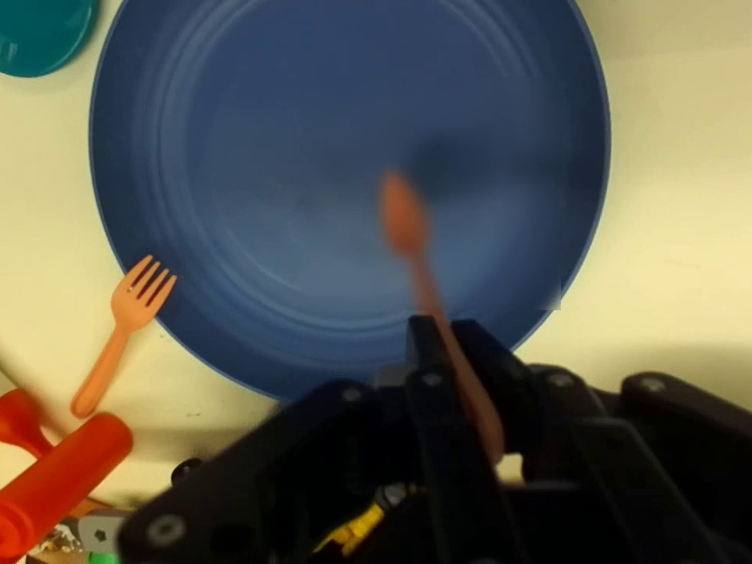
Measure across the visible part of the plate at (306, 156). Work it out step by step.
Actual size ~ 24.8 cm
Opposite edges: (96, 200), (603, 200)
Size in the image = 603 - 96 = 507 px
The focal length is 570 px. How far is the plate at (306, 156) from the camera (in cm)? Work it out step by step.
Distance from the camera = focal length * actual size / size in the image = 570 * 24.8 / 507 = 27.9 cm
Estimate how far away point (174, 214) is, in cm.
31.9
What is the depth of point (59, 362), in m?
0.378
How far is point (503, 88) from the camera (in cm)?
26.8
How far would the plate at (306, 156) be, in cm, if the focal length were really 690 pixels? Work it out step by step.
Distance from the camera = focal length * actual size / size in the image = 690 * 24.8 / 507 = 33.8 cm
